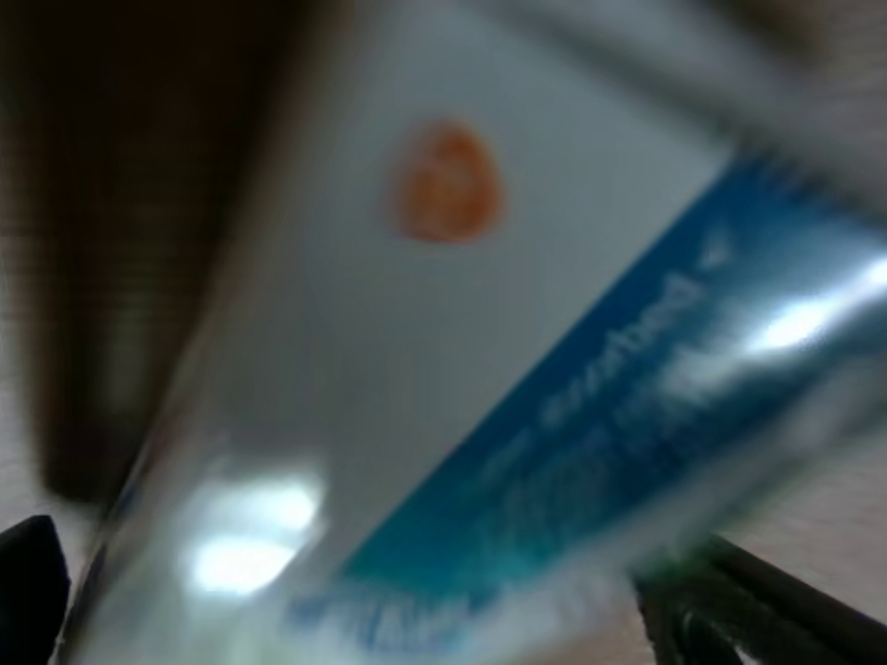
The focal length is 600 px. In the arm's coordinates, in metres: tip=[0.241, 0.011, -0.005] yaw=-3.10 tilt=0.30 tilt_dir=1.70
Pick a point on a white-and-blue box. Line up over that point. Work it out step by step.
White-and-blue box: at (505, 333)
Spot straight below the gripper: (350, 499)
Offset right in the image ≈ 0.020 m
Offset up in the image ≈ 0.038 m
Image right, in the arm's axes = (cos(yaw), sin(yaw)) = (cos(-3.10), sin(-3.10)) = (-0.999, -0.042)
Image up, in the arm's axes = (-sin(yaw), cos(yaw)) = (0.042, -0.999)
Move = offset right × image right + offset up × image up = 0.020 × (-0.999, -0.042) + 0.038 × (0.042, -0.999) = (-0.018, -0.039) m
Goal = tip + move = (0.241, 0.011) + (-0.018, -0.039) = (0.223, -0.028) m
Length of the move = √((-0.018)² + (-0.039)²) = 0.043 m
Lined up already (within 0.02 m)? 0.043 ≥ 0.02, so no
